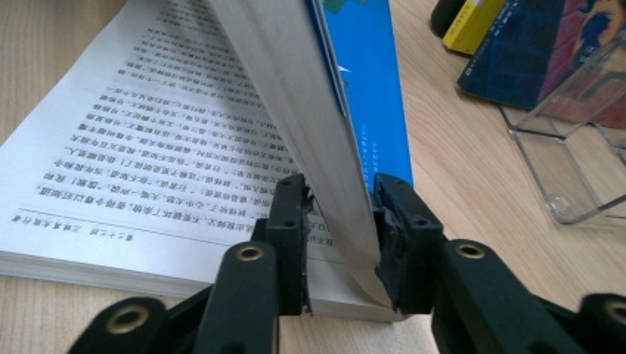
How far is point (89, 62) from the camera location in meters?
0.162

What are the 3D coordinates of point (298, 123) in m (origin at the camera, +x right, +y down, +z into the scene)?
(-0.003, -0.012, 0.075)

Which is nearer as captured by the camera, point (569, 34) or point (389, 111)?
point (389, 111)

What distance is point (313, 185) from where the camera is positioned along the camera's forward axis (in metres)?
0.083

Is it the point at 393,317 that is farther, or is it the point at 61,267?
the point at 393,317

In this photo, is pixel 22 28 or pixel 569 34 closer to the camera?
pixel 22 28

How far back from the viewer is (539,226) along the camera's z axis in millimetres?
195

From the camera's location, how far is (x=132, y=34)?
0.181m

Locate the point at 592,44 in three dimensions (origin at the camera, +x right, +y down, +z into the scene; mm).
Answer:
(195, -92, 222)

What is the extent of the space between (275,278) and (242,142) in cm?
10.8

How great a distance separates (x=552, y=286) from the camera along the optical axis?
0.172 metres

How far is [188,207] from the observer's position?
13.4 cm

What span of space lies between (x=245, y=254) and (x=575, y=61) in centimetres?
27.8

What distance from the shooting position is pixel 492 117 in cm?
24.7

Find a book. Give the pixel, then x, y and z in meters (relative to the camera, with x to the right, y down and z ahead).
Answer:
[332, 183], at (0.005, 0.002, 0.082)

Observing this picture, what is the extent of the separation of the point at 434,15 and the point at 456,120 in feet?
0.413

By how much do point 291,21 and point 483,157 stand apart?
19.8cm

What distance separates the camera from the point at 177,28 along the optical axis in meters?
0.193
